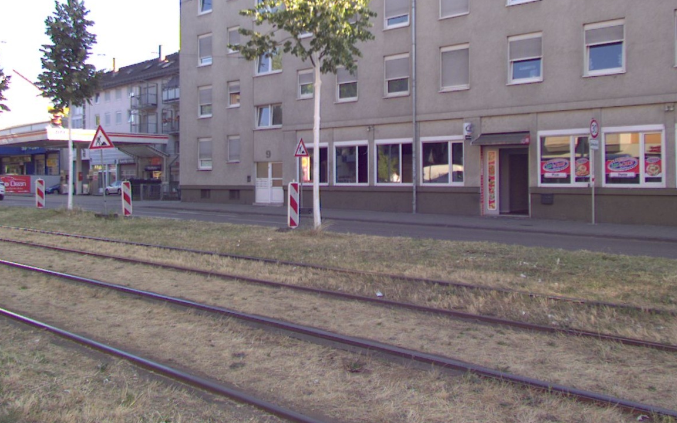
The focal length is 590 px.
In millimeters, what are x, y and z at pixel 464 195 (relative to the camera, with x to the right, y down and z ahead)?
(4586, -579, 21765)

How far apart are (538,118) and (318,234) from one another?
10886 mm

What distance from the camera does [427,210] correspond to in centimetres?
2272

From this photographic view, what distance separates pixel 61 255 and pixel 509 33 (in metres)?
16.2

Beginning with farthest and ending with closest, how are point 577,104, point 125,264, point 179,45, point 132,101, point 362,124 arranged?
point 132,101, point 179,45, point 362,124, point 577,104, point 125,264

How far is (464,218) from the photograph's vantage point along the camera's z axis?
21.2 m

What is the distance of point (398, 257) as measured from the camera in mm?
9957

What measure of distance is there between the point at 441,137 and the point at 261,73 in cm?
1094

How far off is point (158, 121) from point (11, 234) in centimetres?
4557

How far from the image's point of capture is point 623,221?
18.7 meters

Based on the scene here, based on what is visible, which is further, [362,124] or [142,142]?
[142,142]

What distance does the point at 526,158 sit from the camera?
24722 millimetres

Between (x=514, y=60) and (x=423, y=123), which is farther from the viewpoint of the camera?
(x=423, y=123)

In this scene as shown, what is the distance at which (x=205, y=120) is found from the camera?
30.3m

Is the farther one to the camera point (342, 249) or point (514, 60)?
point (514, 60)

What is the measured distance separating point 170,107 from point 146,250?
158 feet

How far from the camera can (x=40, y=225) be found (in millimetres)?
17048

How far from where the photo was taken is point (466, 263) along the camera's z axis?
9216 millimetres

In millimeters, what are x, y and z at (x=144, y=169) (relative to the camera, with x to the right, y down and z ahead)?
(-20171, -4202, 59758)

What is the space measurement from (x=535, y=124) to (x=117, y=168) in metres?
54.2

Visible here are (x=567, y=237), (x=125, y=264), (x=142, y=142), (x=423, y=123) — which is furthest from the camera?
(x=142, y=142)

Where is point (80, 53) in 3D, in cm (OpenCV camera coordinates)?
(-838, -500, 1829)

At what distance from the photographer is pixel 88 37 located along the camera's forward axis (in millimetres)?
19013
